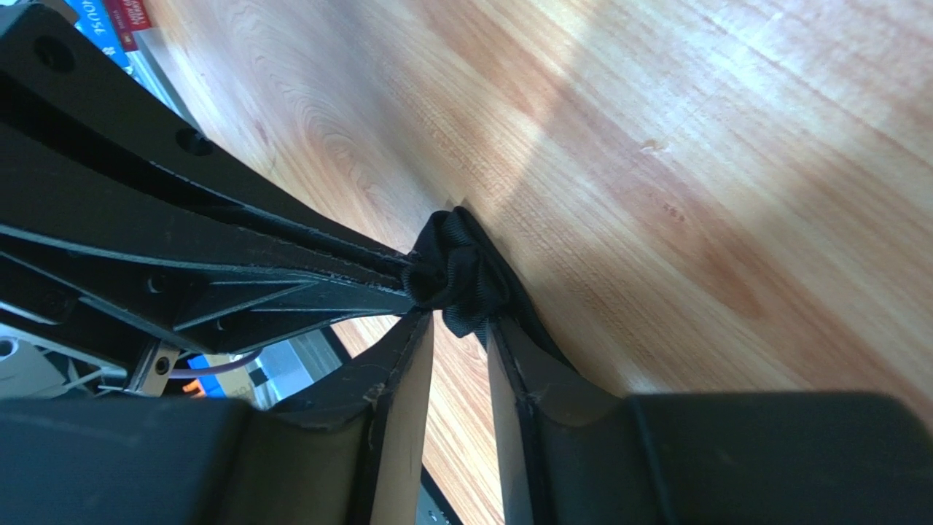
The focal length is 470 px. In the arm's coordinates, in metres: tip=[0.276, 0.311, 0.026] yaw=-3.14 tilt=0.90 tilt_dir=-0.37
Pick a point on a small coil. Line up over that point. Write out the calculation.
Small coil: at (460, 273)
Going straight down, the gripper lands at: (458, 315)
Error right in the image ≈ 0.000 m
Error up in the image ≈ 0.016 m
Image right, in the arm's axes = (cos(yaw), sin(yaw)) = (cos(-3.14), sin(-3.14)) = (-1.000, -0.002)
Image up, in the arm's axes = (-sin(yaw), cos(yaw)) = (0.002, -1.000)
Move = error right × image right + error up × image up = 0.000 × (-1.000, -0.002) + 0.016 × (0.002, -1.000) = (0.000, -0.016) m
Goal = tip + move = (0.276, 0.311) + (0.000, -0.016) = (0.276, 0.295) m
Length of the move = √(0.000² + (-0.016)²) = 0.016 m
Lined up already (within 0.02 m)? 0.016 < 0.02, so yes
